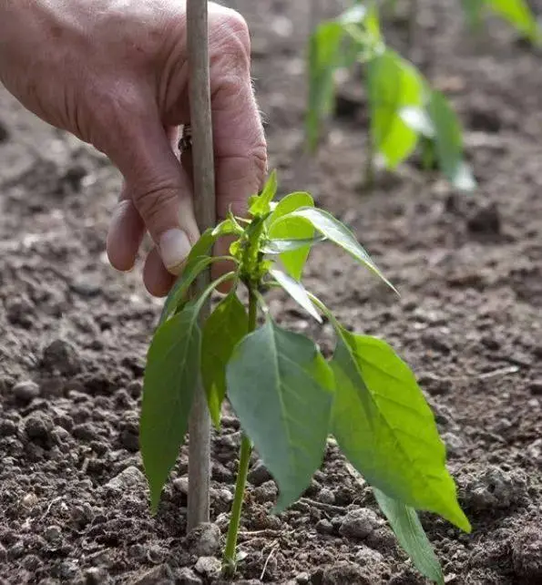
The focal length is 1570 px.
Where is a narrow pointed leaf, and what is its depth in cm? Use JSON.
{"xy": [391, 427], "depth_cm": 61.3}
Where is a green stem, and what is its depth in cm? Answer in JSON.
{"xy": [240, 473], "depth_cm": 66.0}
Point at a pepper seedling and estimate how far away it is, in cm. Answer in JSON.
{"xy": [293, 380], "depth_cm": 58.5}
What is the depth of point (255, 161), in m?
0.710
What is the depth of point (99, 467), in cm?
77.0
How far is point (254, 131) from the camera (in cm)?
71.1
